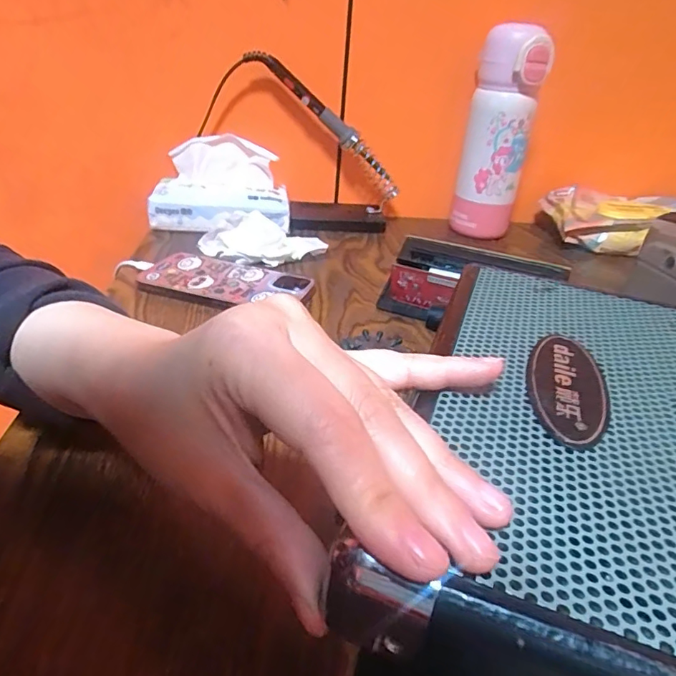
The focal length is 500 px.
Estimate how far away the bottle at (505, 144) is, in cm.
55.1
